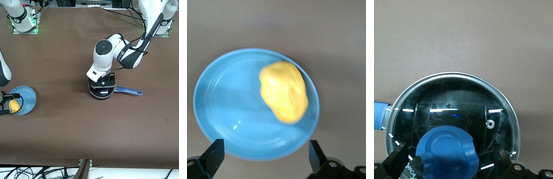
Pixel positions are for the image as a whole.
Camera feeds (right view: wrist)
**What's the camera depth reading for the blue knob at pixel 448,149?**
Around 13.2 centimetres.

